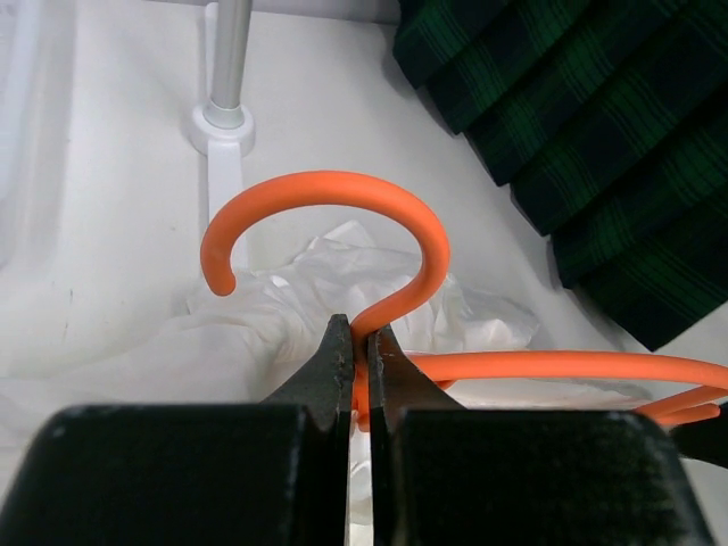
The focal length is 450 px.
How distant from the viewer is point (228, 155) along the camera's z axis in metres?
0.393

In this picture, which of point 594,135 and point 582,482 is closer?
point 582,482

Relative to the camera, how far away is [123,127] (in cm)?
39.8

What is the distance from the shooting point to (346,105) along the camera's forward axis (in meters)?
0.501

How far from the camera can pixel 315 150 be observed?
0.450 metres

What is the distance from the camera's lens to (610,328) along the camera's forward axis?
0.427 meters

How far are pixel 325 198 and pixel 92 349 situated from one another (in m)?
0.271

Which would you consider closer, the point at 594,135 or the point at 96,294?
the point at 96,294

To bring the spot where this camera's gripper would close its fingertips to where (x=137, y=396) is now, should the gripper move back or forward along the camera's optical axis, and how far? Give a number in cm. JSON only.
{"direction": "forward", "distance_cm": 10.8}

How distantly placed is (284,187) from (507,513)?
7.5cm

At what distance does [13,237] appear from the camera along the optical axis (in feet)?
1.034

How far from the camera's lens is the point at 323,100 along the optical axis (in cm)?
49.5

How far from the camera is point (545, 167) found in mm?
452

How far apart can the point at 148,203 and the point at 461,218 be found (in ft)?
0.950

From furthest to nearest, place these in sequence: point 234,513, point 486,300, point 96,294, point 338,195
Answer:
point 486,300 > point 96,294 > point 338,195 > point 234,513

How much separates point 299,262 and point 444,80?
295 millimetres

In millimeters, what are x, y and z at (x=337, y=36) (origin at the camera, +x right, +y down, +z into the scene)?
(-40, -300, 566)

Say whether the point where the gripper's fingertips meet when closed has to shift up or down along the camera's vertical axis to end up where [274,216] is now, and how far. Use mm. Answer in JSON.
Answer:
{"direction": "up", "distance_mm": 66}

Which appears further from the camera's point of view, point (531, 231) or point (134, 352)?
point (531, 231)

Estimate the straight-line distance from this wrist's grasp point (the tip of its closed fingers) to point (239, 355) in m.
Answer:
0.150

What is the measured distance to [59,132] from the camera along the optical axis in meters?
0.376

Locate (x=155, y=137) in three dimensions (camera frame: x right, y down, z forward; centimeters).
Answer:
(-19.4, -12.2, 40.2)

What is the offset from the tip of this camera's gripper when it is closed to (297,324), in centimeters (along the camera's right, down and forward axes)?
(-4.6, 1.8, 14.9)

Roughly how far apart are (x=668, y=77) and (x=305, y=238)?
0.311 m

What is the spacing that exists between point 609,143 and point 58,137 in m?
0.476

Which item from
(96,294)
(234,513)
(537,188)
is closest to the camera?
(234,513)

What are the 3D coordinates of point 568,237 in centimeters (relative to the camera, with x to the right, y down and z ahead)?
(19.8, -3.4, 43.8)
